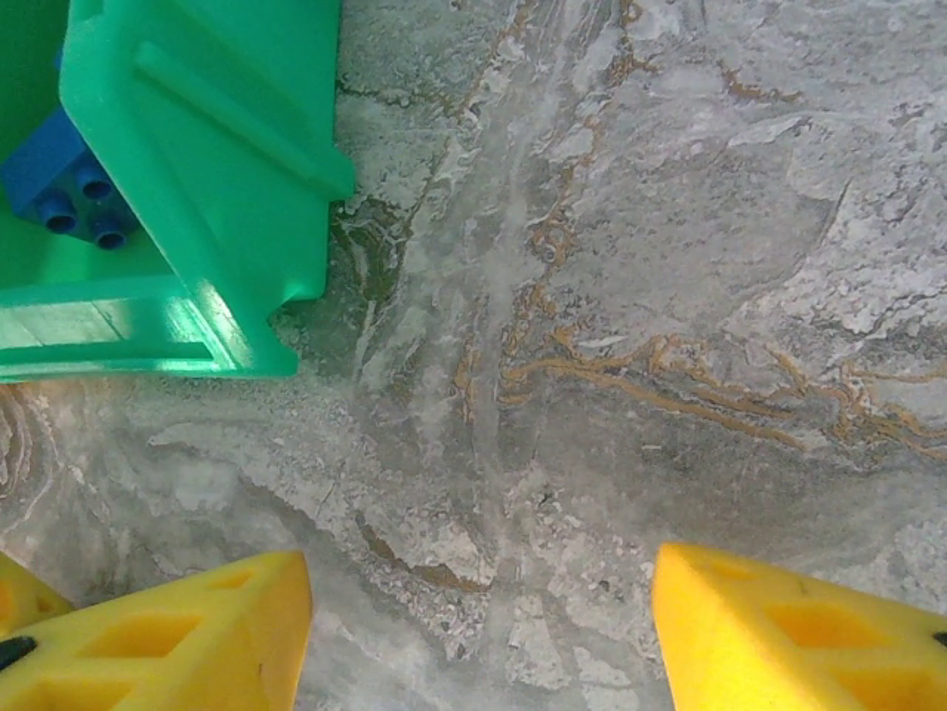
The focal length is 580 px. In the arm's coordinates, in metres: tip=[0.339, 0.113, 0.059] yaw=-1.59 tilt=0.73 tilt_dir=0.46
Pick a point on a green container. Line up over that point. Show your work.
Green container: at (201, 99)
Where the gripper would land: (552, 543)
Error right in the picture: about -0.046 m
Error up in the picture: about 0.085 m
Picture right, in the arm's axes = (cos(yaw), sin(yaw)) = (cos(-1.59), sin(-1.59)) = (-0.019, -1.000)
Picture up, in the arm's axes = (-sin(yaw), cos(yaw)) = (1.000, -0.019)
Move = error right * picture right + error up * picture up = -0.046 * (-0.019, -1.000) + 0.085 * (1.000, -0.019) = (0.086, 0.044) m
Goal = tip + move = (0.339, 0.113) + (0.086, 0.044) = (0.425, 0.157) m
Length of the move = sqrt(0.086^2 + 0.044^2) = 0.097 m
Lined up before moving (within 0.02 m)? 0.097 >= 0.02, so no
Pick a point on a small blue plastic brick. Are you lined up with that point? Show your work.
Small blue plastic brick: at (54, 181)
Where the gripper would land: (552, 543)
Error right in the picture: about -0.129 m
Error up in the picture: about 0.098 m
Picture right, in the arm's axes = (cos(yaw), sin(yaw)) = (cos(-1.59), sin(-1.59)) = (-0.019, -1.000)
Picture up, in the arm's axes = (-sin(yaw), cos(yaw)) = (1.000, -0.019)
Move = error right * picture right + error up * picture up = -0.129 * (-0.019, -1.000) + 0.098 * (1.000, -0.019) = (0.100, 0.127) m
Goal = tip + move = (0.339, 0.113) + (0.100, 0.127) = (0.439, 0.240) m
Length of the move = sqrt(0.100^2 + 0.127^2) = 0.162 m
Lined up (within 0.02 m)? 0.162 >= 0.02, so no
